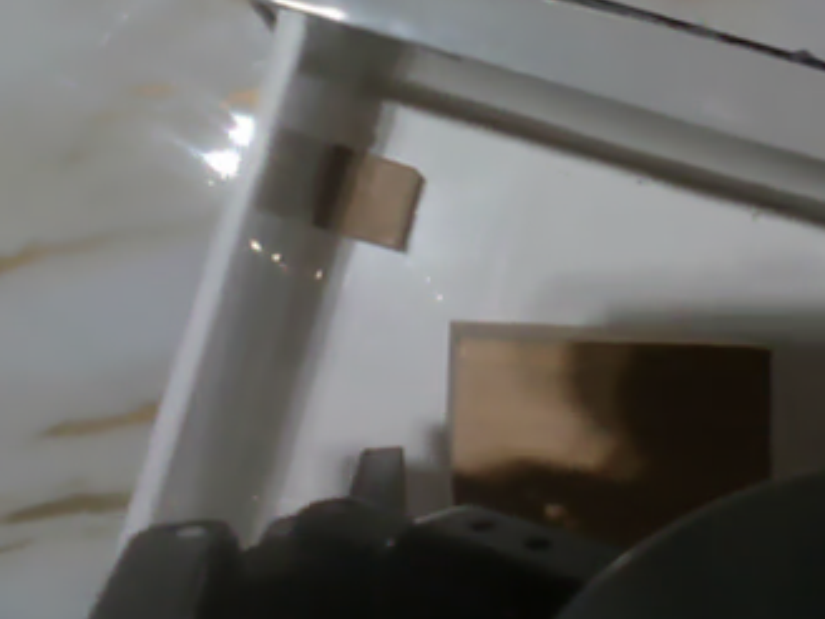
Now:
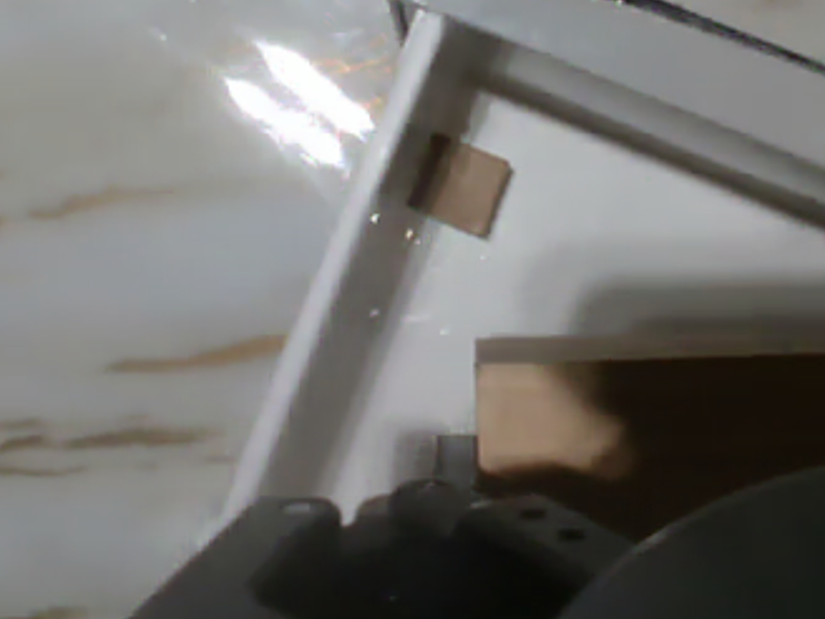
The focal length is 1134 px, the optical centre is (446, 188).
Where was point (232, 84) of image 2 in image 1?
[150, 126]
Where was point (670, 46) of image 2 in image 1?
[546, 21]
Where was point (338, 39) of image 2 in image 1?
[255, 69]
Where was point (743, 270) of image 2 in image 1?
[672, 259]
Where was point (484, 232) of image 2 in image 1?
[400, 245]
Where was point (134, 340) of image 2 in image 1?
[70, 402]
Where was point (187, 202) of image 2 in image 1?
[113, 253]
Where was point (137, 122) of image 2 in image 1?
[54, 175]
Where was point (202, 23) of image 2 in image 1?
[113, 69]
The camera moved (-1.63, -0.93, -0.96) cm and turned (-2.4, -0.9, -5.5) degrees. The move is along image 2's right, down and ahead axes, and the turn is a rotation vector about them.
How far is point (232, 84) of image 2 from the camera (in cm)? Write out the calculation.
Match in image 1: (150, 126)
Lens distortion: small
With the camera's turn undone = (150, 126) rotated by (2.4, 0.9, 5.5) degrees = (177, 51)
Shift in x = 177 - 232 = -55 px
Pixels from centre = 177 - 446 = -269 px
Depth = (focal length × move right - pixels from centre × move ahead) / shift = (1134 × (-1.63) - (-269) × (-0.96)) / (-55) = (-1848.42 - 258.24) / (-55) = -2106.66 / (-55) = 38.3 cm
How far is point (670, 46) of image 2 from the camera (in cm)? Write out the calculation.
Match in image 1: (546, 21)
Lens distortion: small
With the camera's turn undone = (546, 21) rotated by (2.4, 0.9, 5.5) degrees = (583, -17)
Shift in x = 583 - 670 = -87 px
Pixels from centre = 583 - 446 = 137 px
Depth = (focal length × move right - pixels from centre × move ahead) / shift = (1134 × (-1.63) - 137 × (-0.96)) / (-87) = (-1848.42 - (-131.52)) / (-87) = -1716.9 / (-87) = 19.7 cm
